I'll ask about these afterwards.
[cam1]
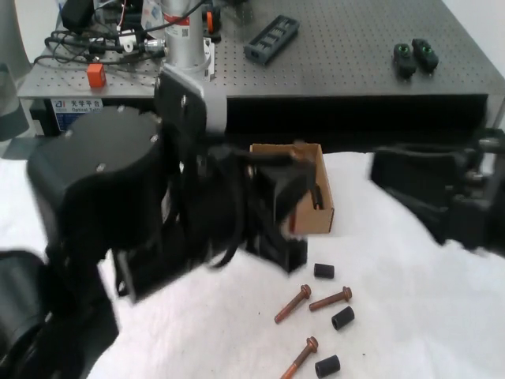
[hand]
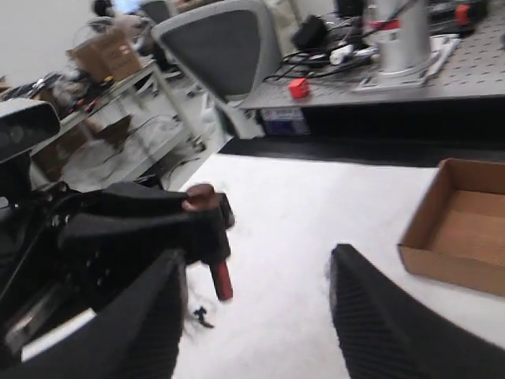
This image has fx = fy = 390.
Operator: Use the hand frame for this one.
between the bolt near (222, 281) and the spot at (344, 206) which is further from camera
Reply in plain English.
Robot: The spot at (344, 206) is farther.
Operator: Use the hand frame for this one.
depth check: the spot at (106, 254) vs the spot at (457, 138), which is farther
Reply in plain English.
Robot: The spot at (457, 138) is further.
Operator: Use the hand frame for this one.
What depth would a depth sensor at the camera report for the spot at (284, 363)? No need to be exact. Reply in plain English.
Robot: Close to 17 in.
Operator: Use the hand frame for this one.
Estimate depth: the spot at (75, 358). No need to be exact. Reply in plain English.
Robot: About 3 in.
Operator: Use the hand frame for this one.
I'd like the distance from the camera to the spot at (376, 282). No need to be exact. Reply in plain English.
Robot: Approximately 3 in.
